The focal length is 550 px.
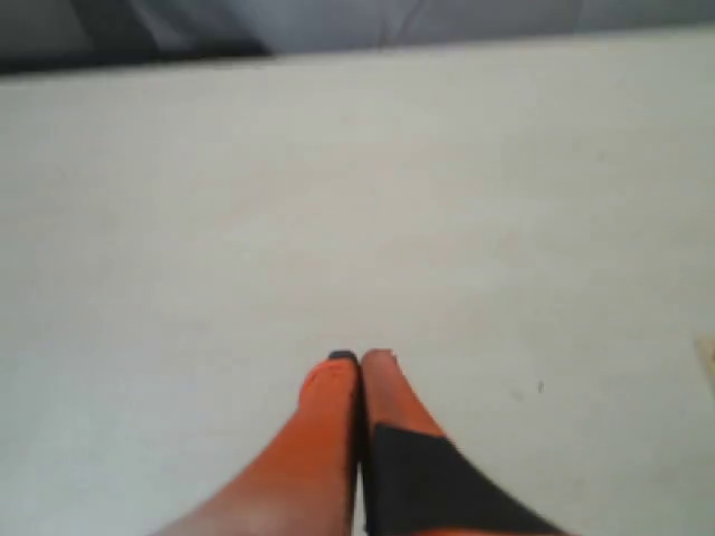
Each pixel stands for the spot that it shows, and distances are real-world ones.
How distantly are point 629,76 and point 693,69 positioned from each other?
6.6 cm

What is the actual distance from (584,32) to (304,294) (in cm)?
60.7

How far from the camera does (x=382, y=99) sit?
0.55 meters

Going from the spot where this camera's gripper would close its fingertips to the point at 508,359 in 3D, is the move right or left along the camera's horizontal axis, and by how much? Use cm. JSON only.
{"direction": "right", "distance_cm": 10.5}

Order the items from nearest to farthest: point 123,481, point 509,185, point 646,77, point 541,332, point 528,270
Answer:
point 123,481 → point 541,332 → point 528,270 → point 509,185 → point 646,77

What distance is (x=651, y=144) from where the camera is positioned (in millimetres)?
502

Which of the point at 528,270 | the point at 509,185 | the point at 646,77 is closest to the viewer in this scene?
the point at 528,270

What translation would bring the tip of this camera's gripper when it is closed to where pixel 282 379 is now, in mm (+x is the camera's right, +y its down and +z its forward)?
(-53, 63, 265)

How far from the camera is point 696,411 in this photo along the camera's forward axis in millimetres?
360

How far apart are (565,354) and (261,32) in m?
0.61

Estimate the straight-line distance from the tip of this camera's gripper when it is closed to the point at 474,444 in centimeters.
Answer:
26.4

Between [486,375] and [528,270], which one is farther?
[528,270]

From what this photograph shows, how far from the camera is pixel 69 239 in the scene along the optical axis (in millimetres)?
461

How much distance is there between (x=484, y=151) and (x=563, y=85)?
0.13 metres

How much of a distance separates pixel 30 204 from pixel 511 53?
19.28 inches

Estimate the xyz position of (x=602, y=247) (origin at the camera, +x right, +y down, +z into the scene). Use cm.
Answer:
(19.5, 0.3, 43.7)

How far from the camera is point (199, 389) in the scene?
382mm

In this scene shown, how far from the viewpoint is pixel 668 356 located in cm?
38.2

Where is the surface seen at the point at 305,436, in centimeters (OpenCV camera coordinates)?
(-0.7, 2.8, 8.1)

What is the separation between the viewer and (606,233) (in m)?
0.45

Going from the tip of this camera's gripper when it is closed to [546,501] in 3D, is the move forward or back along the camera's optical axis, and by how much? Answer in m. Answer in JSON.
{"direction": "forward", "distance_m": 0.214}

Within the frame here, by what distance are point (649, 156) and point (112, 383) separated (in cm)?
47.6

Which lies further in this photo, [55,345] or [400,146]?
[400,146]

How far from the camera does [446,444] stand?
0.08 meters

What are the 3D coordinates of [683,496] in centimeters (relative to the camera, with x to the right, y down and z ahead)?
(19.6, 15.2, 33.3)

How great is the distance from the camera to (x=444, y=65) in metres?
0.58
